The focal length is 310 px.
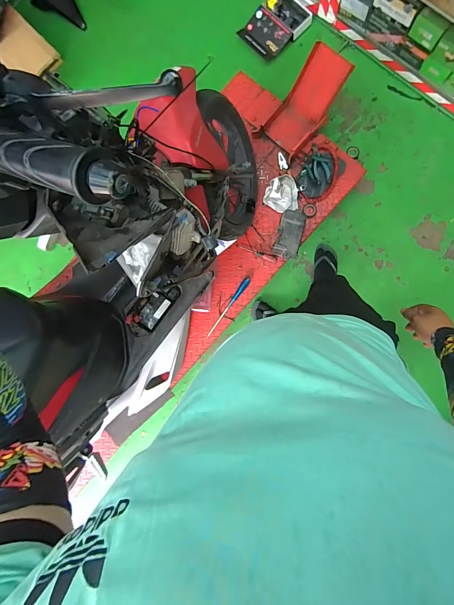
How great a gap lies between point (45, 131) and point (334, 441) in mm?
339

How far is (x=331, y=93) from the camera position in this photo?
1045mm

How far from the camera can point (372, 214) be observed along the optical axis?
1268 millimetres

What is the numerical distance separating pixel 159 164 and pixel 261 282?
0.682 m

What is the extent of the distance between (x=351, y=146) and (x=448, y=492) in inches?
57.57

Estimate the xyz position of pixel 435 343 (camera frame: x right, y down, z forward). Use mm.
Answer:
(376, 65, 538)

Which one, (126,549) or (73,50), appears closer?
(126,549)

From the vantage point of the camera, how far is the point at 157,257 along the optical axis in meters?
0.555

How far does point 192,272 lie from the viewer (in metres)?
0.763

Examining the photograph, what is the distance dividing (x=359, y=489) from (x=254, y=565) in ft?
0.213

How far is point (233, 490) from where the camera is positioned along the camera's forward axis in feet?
0.664

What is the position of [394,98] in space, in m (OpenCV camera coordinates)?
(0.779, -0.958, 1.238)

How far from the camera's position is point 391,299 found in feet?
4.124

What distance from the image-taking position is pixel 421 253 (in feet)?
4.092

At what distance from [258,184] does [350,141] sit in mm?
501

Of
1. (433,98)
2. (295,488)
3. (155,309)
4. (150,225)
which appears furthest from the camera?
(433,98)

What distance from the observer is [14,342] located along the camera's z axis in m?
0.660

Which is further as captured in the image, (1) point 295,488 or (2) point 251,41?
(2) point 251,41

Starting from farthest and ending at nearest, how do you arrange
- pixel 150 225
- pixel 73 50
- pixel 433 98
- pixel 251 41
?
pixel 73 50, pixel 251 41, pixel 433 98, pixel 150 225

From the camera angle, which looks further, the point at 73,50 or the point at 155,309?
the point at 73,50

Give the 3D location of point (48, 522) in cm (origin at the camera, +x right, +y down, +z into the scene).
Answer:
(-14.6, 17.7, 30.0)

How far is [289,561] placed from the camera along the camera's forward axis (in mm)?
167

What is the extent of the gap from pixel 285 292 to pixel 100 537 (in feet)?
4.004
